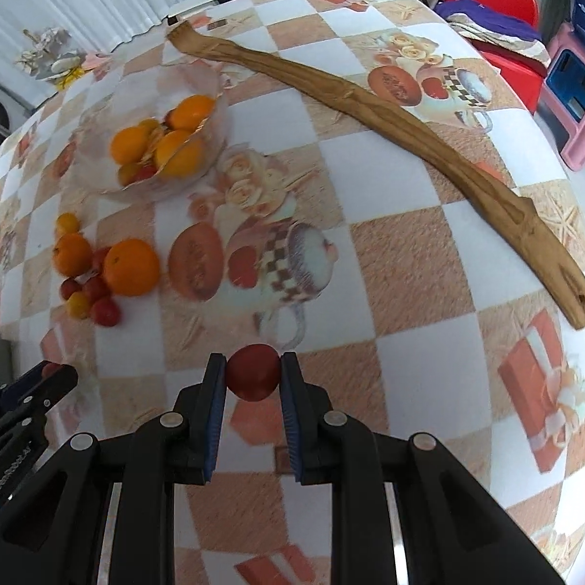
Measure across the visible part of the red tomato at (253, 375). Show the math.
True size ≈ 2.3 cm
Edge pixels: (253, 344), (253, 401)
Size in pixels = 401 − 344 = 57 px
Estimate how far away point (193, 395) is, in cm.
8.7
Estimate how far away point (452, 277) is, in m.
0.139
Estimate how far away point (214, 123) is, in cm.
16.6
